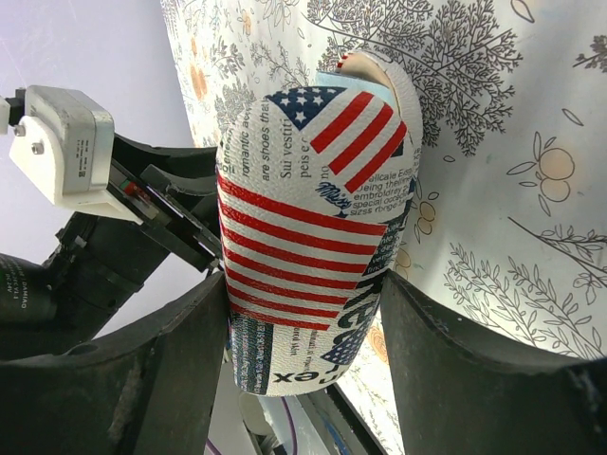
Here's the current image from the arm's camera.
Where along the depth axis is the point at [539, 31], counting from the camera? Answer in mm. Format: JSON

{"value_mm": 101}

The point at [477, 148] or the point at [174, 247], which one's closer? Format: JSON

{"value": "point at [477, 148]"}

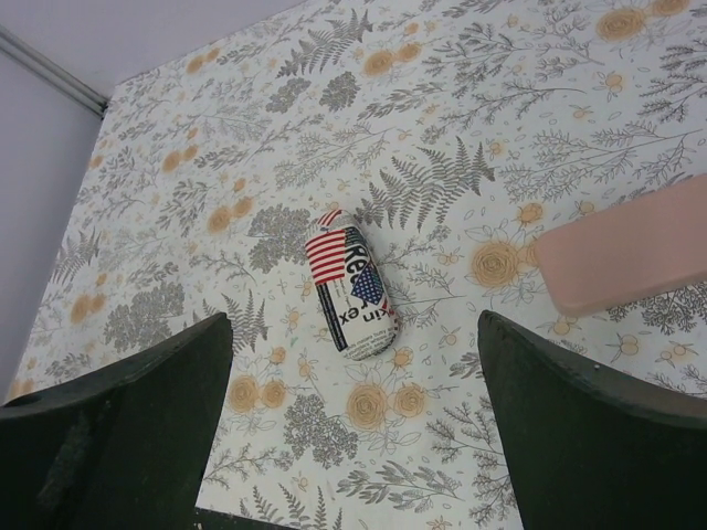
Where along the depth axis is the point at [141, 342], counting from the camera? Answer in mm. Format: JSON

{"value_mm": 562}

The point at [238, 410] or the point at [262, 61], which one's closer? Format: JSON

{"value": "point at [238, 410]"}

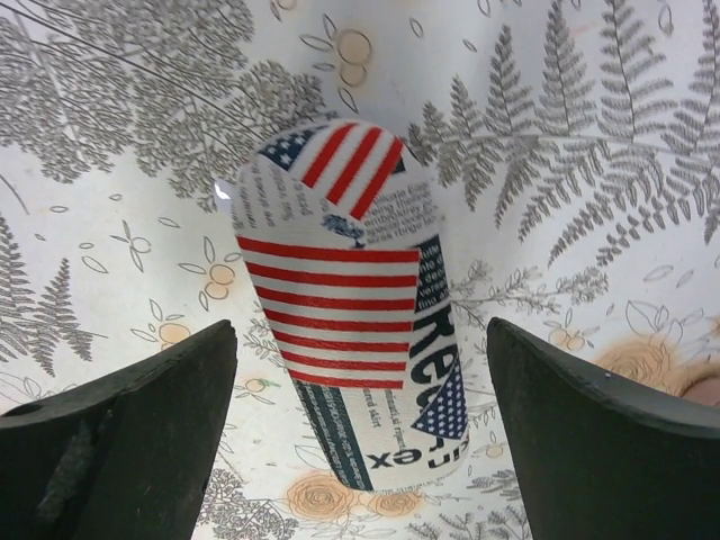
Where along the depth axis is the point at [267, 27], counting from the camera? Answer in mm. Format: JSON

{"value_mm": 135}

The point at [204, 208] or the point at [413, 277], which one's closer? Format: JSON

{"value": "point at [413, 277]"}

